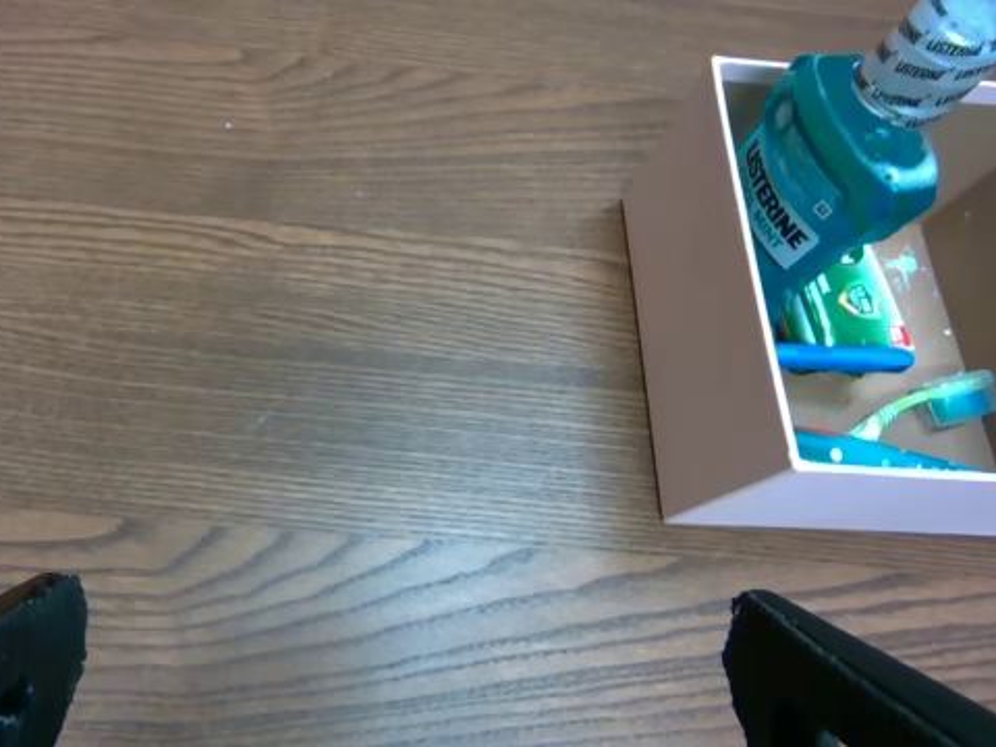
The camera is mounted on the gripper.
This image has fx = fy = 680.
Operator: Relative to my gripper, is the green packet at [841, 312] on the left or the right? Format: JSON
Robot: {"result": "right"}
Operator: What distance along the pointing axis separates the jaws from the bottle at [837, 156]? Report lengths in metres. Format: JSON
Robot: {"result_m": 0.184}
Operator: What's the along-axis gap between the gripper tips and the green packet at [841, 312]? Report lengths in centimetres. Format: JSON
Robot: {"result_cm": 24.4}
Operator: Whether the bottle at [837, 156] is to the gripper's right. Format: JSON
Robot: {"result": true}
